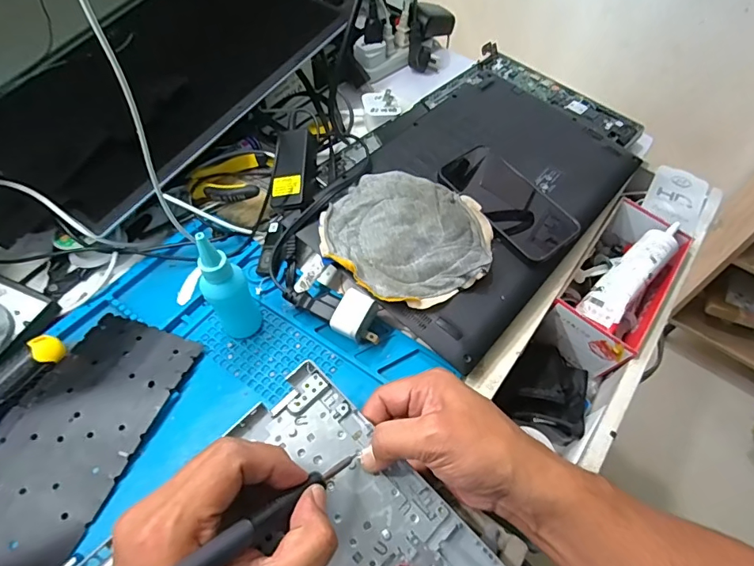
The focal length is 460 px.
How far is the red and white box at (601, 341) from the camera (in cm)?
51.6
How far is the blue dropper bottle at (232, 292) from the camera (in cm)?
37.9
